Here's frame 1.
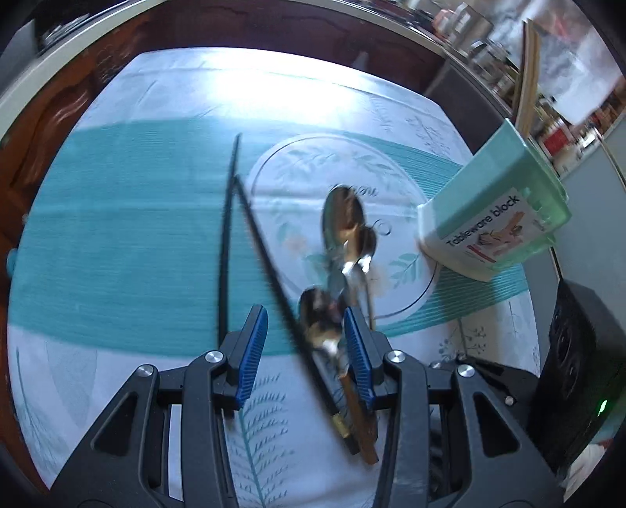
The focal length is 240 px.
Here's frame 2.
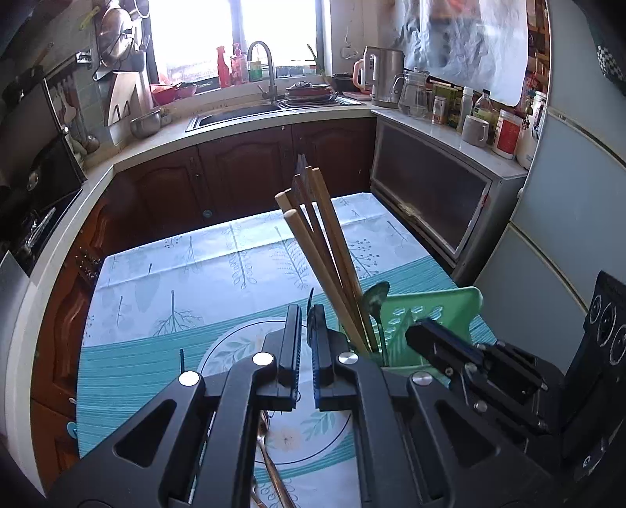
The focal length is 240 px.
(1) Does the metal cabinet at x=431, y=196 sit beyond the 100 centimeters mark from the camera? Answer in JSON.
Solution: {"answer": false}
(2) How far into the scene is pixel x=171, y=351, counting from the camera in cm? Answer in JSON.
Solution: {"answer_cm": 25.6}
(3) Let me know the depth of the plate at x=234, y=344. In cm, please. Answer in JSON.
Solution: {"answer_cm": 27.0}
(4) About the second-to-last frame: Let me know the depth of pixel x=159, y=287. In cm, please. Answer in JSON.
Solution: {"answer_cm": 13.6}
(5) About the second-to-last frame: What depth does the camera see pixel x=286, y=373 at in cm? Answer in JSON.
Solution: {"answer_cm": 13.8}
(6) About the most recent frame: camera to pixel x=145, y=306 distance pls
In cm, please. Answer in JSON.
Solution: {"answer_cm": 30.5}
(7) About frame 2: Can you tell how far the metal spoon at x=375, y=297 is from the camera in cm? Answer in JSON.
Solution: {"answer_cm": 14.7}
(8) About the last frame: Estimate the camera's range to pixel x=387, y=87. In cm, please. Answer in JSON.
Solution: {"answer_cm": 80.0}
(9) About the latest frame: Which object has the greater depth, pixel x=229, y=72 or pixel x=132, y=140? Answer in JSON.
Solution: {"answer": "pixel x=229, y=72"}
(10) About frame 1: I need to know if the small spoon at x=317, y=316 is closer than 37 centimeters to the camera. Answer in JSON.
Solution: {"answer": true}
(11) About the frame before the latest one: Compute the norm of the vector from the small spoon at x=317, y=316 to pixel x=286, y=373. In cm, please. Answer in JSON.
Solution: {"answer_cm": 4.3}
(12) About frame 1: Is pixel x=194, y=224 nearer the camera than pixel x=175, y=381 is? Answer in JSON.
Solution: {"answer": false}
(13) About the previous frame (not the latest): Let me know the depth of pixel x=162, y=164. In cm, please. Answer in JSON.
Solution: {"answer_cm": 17.3}
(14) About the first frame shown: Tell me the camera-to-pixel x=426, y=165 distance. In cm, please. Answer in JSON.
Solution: {"answer_cm": 27.3}
